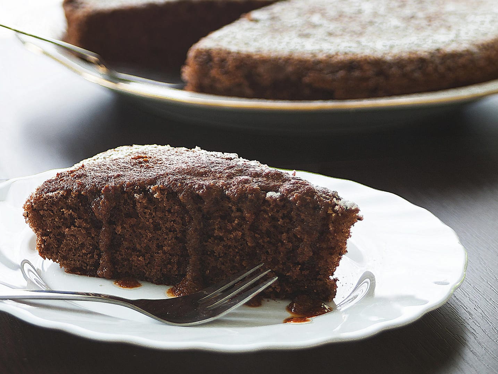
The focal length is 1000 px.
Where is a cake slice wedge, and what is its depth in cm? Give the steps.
Location: (192, 220)
Edge pixels: (24, 206), (349, 236)
Span in pixels = sqrt((349 - 24)**2 + (236 - 206)**2) = 326 px
True span ~ 11.5 cm
Depth = focal length * true span / span in pixels = 1000 * 11.5 / 326 = 35.3 cm
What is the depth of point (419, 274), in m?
0.332
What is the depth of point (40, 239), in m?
0.355
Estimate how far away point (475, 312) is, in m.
0.339
